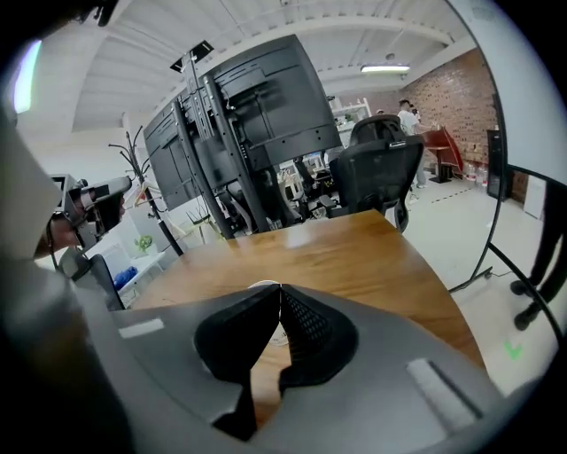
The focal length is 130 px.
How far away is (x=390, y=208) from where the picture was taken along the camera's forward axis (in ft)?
2.11

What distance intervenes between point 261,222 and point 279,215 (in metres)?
0.56

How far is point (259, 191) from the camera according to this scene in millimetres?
1090

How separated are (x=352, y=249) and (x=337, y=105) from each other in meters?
3.34

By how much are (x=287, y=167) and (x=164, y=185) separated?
231.0 centimetres

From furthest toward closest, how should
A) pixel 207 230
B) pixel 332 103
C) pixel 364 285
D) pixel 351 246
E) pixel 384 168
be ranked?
pixel 332 103 → pixel 207 230 → pixel 384 168 → pixel 351 246 → pixel 364 285

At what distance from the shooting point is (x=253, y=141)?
553mm

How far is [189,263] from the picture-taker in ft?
1.71

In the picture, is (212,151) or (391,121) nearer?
(391,121)

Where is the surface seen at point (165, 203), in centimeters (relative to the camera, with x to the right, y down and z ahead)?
(-83.0, -12.9, 75.2)

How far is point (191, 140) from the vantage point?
48.9 cm

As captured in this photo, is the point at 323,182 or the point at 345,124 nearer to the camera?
the point at 323,182

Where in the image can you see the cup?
[265,282]

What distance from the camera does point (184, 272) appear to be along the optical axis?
0.46 m

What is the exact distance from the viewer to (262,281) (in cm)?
30.3

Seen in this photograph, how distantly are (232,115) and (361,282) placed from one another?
2.491ft

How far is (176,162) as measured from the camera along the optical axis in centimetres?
63.5

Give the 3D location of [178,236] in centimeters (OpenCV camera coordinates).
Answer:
(-139.5, 19.4, 150.4)
